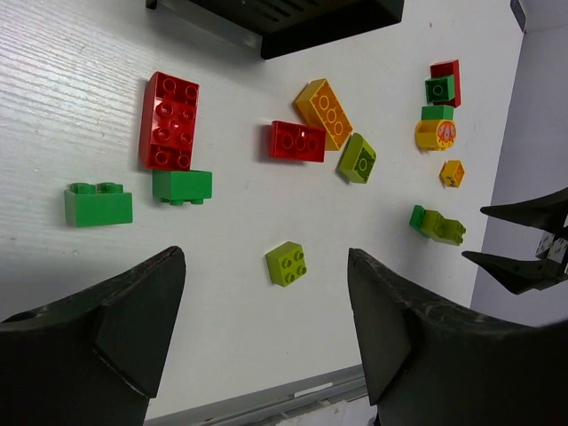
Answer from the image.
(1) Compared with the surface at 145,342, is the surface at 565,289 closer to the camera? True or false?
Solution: false
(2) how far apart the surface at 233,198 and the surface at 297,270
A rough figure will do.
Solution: 96mm
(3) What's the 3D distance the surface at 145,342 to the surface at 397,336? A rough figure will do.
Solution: 74mm
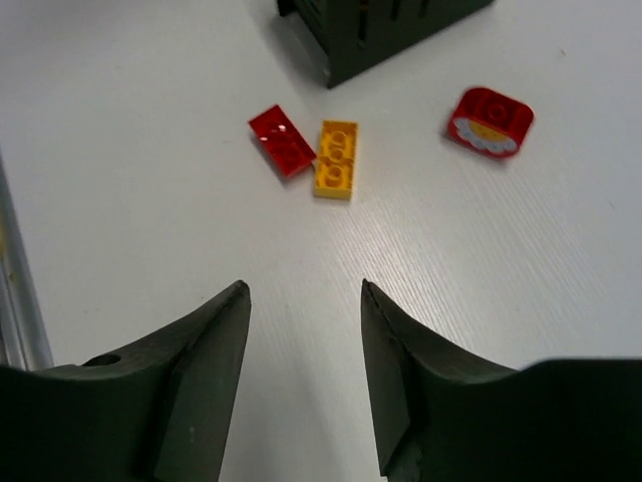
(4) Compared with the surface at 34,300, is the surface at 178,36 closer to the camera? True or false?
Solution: false
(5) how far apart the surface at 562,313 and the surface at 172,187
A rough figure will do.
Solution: 350mm
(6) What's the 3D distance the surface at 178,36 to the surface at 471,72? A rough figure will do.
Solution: 295mm
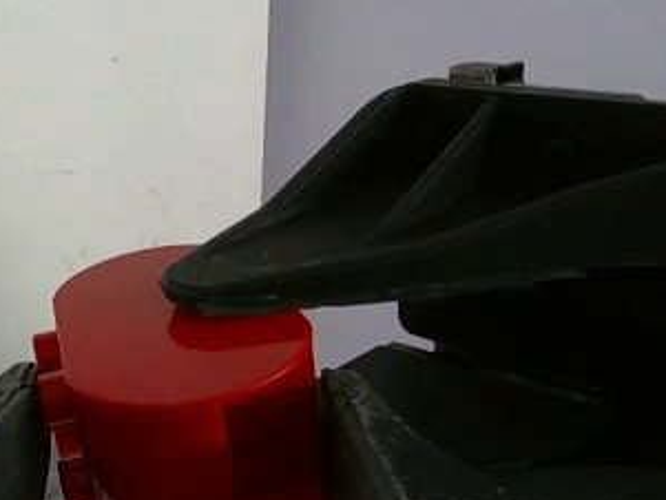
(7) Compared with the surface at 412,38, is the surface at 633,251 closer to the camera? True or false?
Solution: true
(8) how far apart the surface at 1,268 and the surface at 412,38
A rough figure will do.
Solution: 519mm
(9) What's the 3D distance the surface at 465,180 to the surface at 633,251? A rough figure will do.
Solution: 36mm
